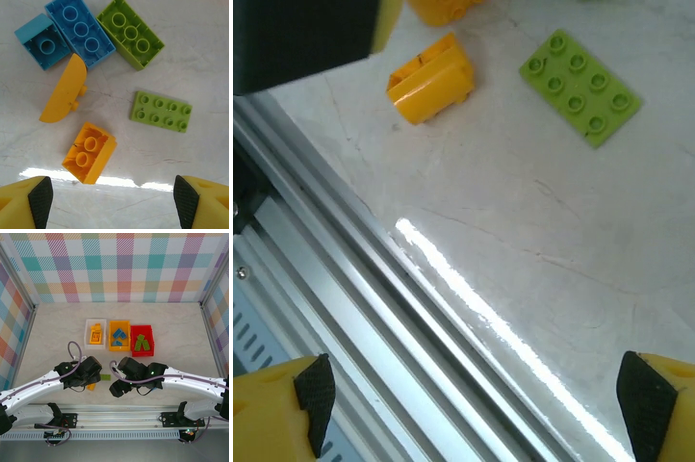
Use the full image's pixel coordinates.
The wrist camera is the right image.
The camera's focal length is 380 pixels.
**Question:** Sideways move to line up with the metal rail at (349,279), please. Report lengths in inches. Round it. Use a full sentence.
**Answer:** The lateral move that lines the hand up with the metal rail at (349,279) is 3 inches left.

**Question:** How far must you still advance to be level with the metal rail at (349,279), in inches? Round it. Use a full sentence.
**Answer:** In the pointing direction, the distance still to close between the jaws and the metal rail at (349,279) is 6 inches.

